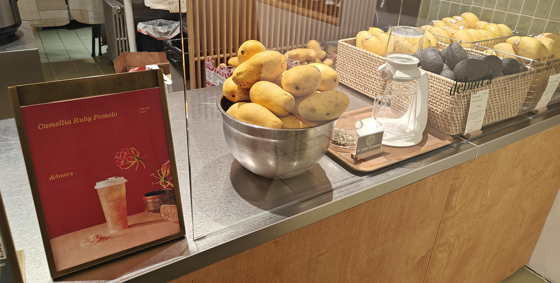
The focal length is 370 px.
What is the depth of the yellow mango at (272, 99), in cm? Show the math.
Edge pixels: (252, 86), (292, 109)
Physical size ≈ 8.7 cm
Apparent size = √((292 − 252)² + (109 − 86)²) = 46 px
Distance = focal length × physical size / apparent size = 370 × 8.7 / 46 = 70.0 cm
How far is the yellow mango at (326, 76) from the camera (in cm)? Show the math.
Edge pixels: (308, 64), (335, 89)
Physical size ≈ 7.4 cm
Apparent size = √((335 − 308)² + (89 − 64)²) = 37 px
Distance = focal length × physical size / apparent size = 370 × 7.4 / 37 = 74.0 cm
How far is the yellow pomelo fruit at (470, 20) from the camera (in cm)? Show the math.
Edge pixels: (464, 12), (474, 28)
Physical size ≈ 7.3 cm
Apparent size = √((474 − 464)² + (28 − 12)²) = 19 px
Distance = focal length × physical size / apparent size = 370 × 7.3 / 19 = 142.2 cm
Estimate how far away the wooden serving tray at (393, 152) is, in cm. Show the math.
Edge pixels: (346, 112), (446, 145)
Physical size ≈ 27.1 cm
Apparent size = √((446 − 346)² + (145 − 112)²) = 105 px
Distance = focal length × physical size / apparent size = 370 × 27.1 / 105 = 95.5 cm
